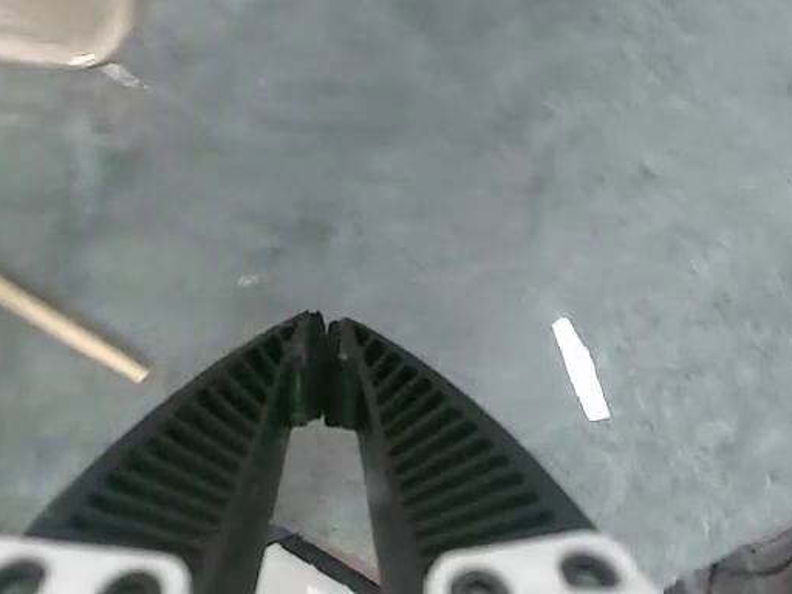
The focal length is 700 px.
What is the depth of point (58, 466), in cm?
26.0
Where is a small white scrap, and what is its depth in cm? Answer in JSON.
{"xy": [579, 368], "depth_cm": 27.5}
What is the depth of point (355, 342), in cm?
12.6
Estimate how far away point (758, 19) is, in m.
0.27
